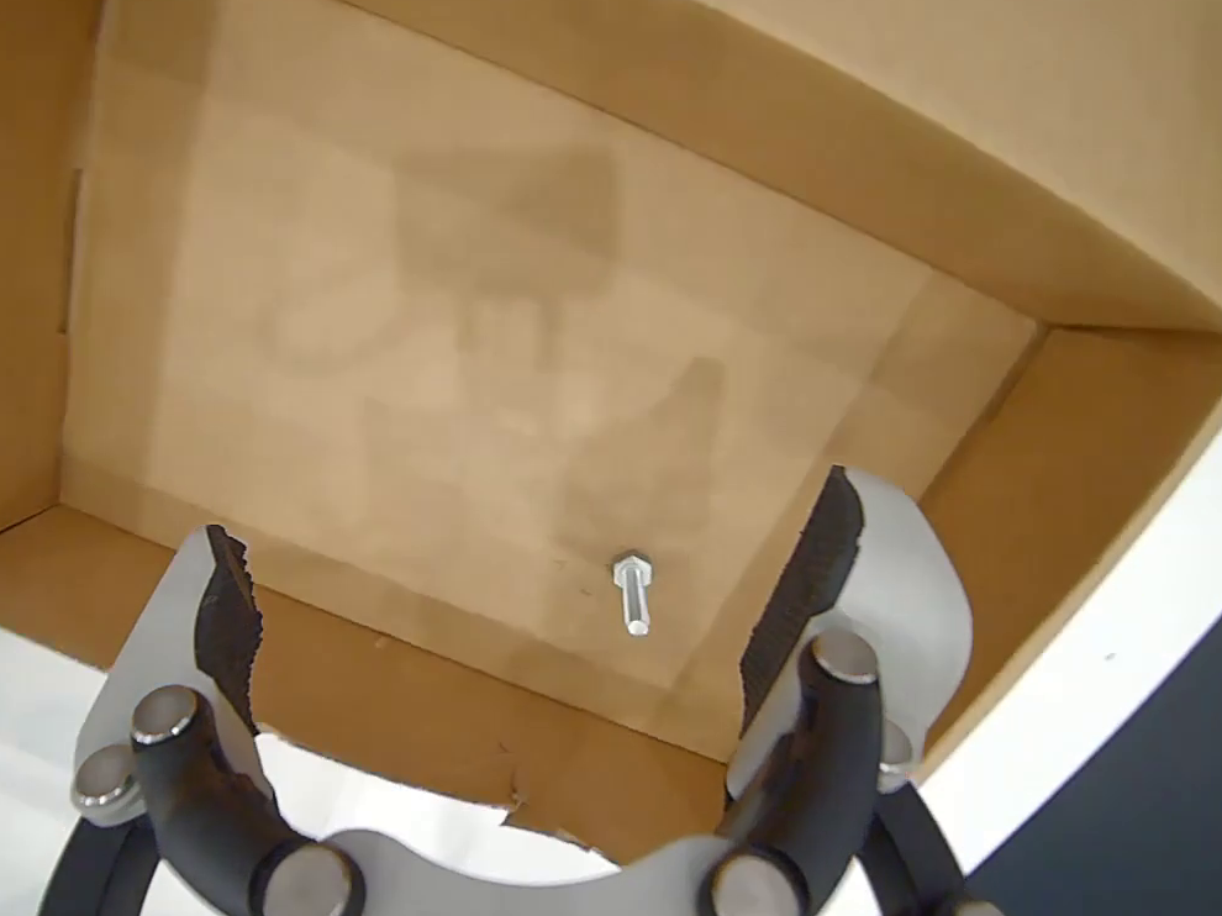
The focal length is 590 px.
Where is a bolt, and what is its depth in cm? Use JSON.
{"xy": [631, 591], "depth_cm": 20.7}
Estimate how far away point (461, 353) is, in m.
0.197
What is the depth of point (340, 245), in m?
0.189
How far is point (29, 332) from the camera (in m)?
0.197
